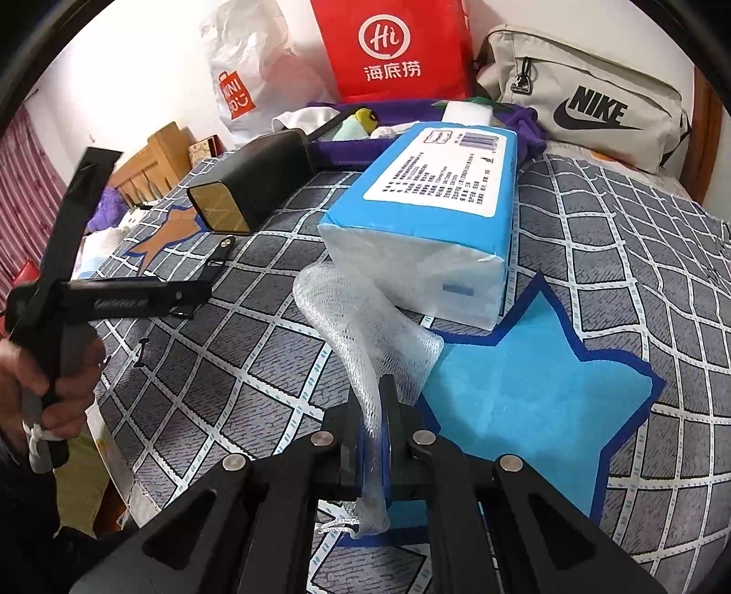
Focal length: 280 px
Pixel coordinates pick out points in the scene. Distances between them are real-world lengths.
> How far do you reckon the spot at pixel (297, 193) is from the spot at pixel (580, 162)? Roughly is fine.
~330 mm
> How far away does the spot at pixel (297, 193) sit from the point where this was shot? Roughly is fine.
~269 mm
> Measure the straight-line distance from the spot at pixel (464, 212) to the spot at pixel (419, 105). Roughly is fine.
~363 mm
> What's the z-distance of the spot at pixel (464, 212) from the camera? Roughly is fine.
~111 mm
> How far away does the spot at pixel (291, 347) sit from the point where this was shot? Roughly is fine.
~152 mm
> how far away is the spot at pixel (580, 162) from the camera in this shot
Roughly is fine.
~229 mm
